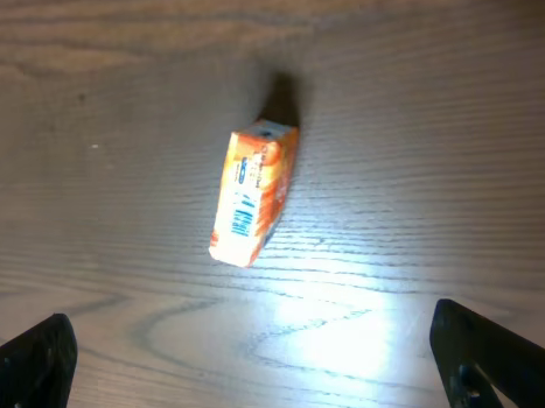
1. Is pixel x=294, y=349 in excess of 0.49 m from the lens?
nope
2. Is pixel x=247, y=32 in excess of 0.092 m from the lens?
yep
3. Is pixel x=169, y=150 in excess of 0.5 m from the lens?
nope
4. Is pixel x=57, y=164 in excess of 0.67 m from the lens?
nope
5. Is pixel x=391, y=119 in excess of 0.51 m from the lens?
nope
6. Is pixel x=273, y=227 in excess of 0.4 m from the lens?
nope
